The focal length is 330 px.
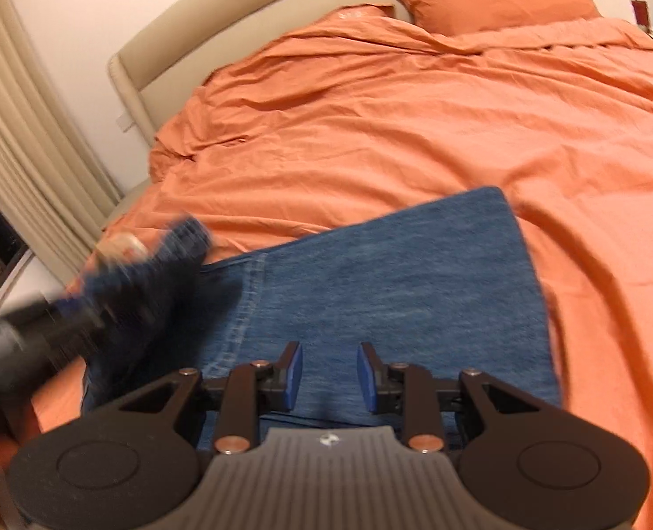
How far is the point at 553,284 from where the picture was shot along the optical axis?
0.623 ft

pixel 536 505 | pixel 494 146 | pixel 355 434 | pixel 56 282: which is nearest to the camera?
pixel 536 505

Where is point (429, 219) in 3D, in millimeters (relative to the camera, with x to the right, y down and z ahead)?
(94, -42, 289)

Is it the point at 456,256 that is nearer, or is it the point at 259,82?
the point at 456,256

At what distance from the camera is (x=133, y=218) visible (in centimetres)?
72.7

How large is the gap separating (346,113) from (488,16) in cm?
55.0

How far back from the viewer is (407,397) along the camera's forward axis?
76 mm

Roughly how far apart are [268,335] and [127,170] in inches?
68.87

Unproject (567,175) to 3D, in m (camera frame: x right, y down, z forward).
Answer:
(0.230, -0.088, 0.245)

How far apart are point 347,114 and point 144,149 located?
1.344 metres

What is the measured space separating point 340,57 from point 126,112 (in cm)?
122.0

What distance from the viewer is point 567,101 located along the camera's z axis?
12.70 inches

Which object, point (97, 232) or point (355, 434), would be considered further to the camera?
point (97, 232)

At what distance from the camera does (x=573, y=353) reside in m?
0.153

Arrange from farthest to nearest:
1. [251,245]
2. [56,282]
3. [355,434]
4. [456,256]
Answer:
[56,282], [251,245], [456,256], [355,434]

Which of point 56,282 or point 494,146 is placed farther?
point 56,282

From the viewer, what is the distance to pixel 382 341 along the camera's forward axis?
0.231 m

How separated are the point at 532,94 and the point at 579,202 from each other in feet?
0.872

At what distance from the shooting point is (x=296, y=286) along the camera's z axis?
31.3 centimetres

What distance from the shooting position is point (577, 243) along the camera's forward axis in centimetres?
19.1

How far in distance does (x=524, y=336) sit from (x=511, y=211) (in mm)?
119

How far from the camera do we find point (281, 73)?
76.2cm

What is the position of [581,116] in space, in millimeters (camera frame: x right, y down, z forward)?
(321, -191, 289)
